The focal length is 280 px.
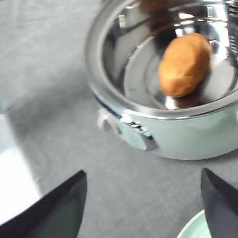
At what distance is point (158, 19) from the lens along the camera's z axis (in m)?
0.41

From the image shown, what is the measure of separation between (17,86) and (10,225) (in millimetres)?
514

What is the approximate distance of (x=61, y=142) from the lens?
0.47 m

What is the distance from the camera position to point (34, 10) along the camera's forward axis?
66.0 cm

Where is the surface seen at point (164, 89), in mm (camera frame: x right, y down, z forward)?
(57, -38, 358)

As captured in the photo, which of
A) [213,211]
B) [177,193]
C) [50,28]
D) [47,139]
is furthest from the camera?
[50,28]

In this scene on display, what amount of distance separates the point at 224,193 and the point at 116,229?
11.97 inches

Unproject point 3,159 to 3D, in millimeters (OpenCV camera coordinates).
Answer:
(-187, 66, 487)

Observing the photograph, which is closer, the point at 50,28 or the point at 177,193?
the point at 177,193

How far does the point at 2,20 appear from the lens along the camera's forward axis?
0.68 m

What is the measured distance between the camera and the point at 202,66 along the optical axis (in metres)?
0.35

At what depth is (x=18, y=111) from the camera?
53.1 centimetres

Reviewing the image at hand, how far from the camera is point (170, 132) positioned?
0.29 m

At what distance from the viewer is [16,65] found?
1.938 ft

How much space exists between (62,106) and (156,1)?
235 millimetres

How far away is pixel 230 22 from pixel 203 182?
0.32 m

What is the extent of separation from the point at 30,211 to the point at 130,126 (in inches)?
8.90

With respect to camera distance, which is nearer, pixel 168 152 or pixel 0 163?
pixel 168 152

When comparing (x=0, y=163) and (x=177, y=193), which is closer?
(x=177, y=193)

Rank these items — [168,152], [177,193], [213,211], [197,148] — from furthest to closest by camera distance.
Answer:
[177,193] → [168,152] → [197,148] → [213,211]

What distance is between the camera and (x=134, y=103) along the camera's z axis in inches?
11.78

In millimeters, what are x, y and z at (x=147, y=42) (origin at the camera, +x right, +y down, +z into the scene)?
(44, -118, 435)

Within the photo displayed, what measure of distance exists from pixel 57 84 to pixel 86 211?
0.24m
